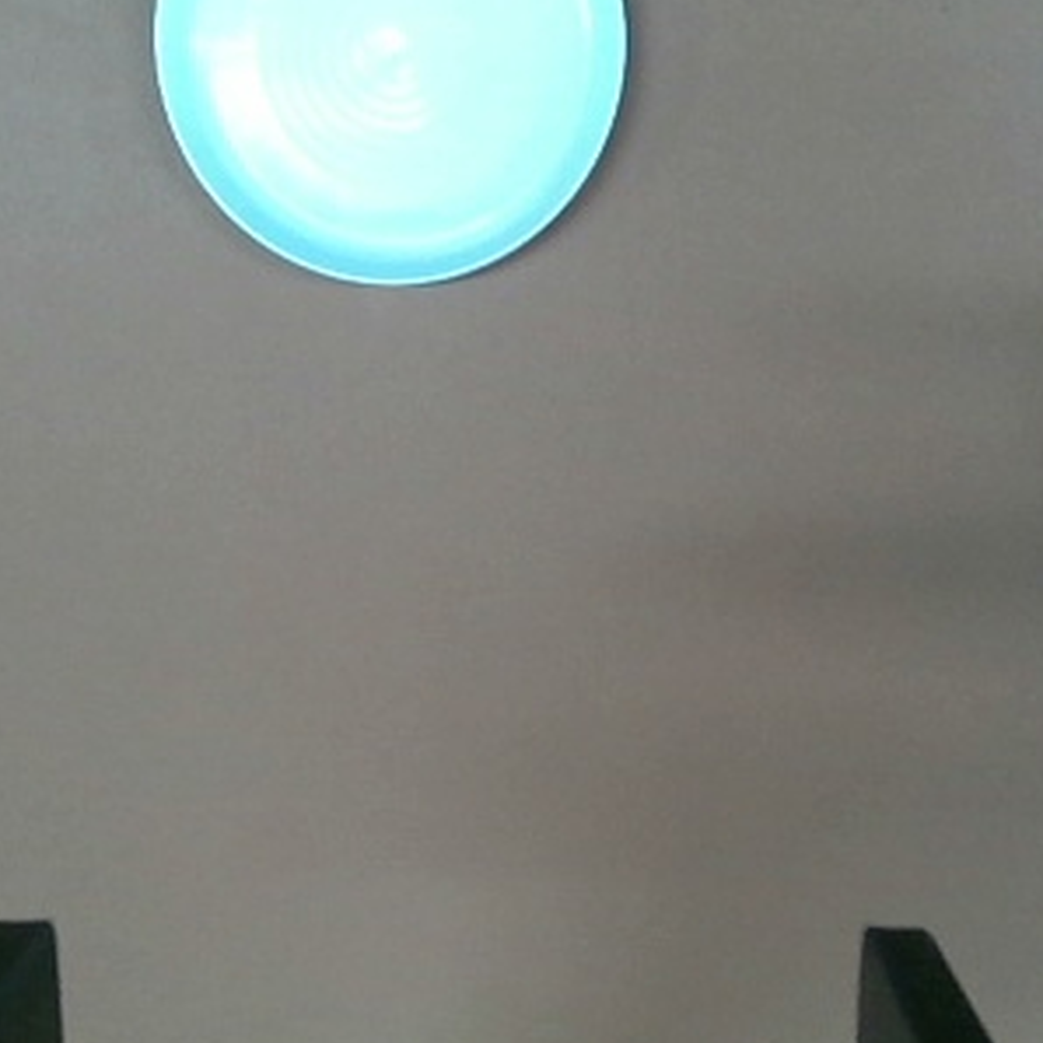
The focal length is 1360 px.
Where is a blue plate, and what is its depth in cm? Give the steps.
Position in the image: (386, 29)
Edge pixels: (155, 38), (624, 38)
Size in pixels = 624 - 155 = 469 px
True size ≈ 18.5 cm
Distance from the camera = focal length · true size / size in pixels = 1360 · 18.5 / 469 = 53.6 cm
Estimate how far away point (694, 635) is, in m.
0.595
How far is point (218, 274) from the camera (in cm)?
56.8
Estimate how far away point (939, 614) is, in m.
0.590
